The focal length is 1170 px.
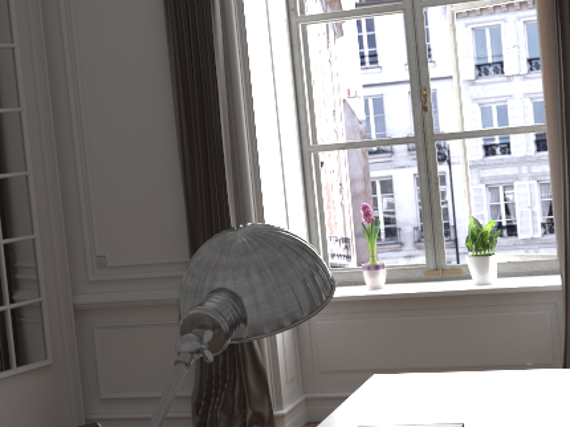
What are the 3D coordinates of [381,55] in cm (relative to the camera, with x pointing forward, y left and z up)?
(934, -77, 127)

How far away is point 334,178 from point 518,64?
172cm

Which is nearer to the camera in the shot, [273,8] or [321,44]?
[273,8]

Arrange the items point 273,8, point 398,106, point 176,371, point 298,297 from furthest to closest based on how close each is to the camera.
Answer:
point 398,106, point 273,8, point 298,297, point 176,371

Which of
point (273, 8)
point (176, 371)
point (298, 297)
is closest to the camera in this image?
point (176, 371)

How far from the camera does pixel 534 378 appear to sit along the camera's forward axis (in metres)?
3.61

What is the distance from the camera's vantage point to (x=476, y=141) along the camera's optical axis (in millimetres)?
9226

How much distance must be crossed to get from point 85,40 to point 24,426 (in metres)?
2.05

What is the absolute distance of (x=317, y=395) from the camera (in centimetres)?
642

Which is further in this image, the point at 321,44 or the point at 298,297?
the point at 321,44

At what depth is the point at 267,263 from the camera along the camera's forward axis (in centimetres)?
155

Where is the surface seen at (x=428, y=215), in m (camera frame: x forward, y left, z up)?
(6.46, -0.80, -0.01)

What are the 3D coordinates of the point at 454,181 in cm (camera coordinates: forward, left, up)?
(930, -135, 26)

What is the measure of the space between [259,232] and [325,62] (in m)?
7.91

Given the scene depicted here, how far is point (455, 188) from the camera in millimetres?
9297

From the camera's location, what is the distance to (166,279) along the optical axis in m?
6.28

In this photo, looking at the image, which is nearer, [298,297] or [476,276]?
[298,297]

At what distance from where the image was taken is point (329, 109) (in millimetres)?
9425

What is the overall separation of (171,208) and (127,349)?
813mm

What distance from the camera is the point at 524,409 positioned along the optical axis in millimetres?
3247

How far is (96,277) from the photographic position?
640 centimetres

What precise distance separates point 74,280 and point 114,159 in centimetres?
71

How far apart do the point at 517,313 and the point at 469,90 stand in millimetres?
3496
